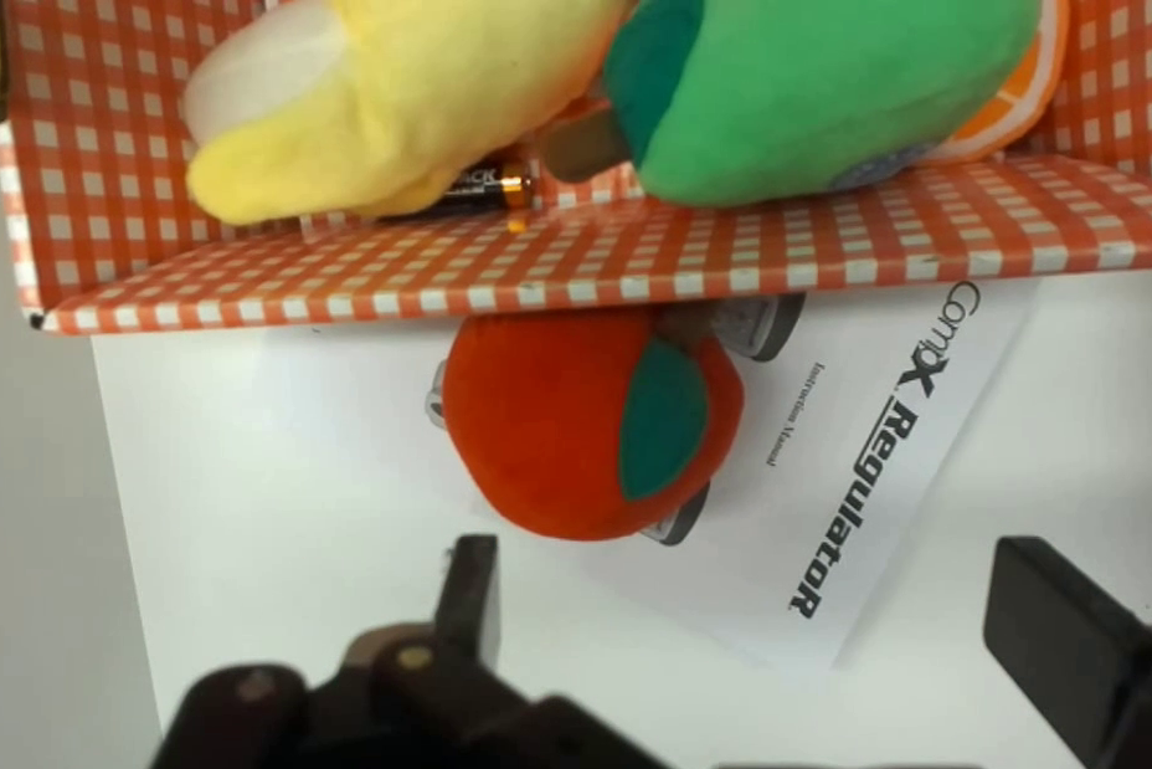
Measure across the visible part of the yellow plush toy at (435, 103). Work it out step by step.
True span: about 10.0 cm
Edge pixels: (184, 116), (579, 97)
Span in pixels = sqrt((579 - 184)^2 + (116 - 97)^2) = 395 px
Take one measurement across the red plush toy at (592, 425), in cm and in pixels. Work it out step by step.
True span: about 7.8 cm
Edge pixels: (448, 433), (739, 417)
Span in pixels = sqrt((739 - 448)^2 + (433 - 417)^2) = 291 px
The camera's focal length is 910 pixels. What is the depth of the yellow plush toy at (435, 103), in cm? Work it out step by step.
Depth = focal length * true span / span in pixels = 910 * 10.0 / 395 = 23.0 cm
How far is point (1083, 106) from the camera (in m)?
0.216
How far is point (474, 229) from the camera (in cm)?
23.1
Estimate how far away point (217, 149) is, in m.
0.216
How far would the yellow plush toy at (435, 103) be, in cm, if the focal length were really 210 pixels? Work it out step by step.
Depth = focal length * true span / span in pixels = 210 * 10.0 / 395 = 5.3 cm
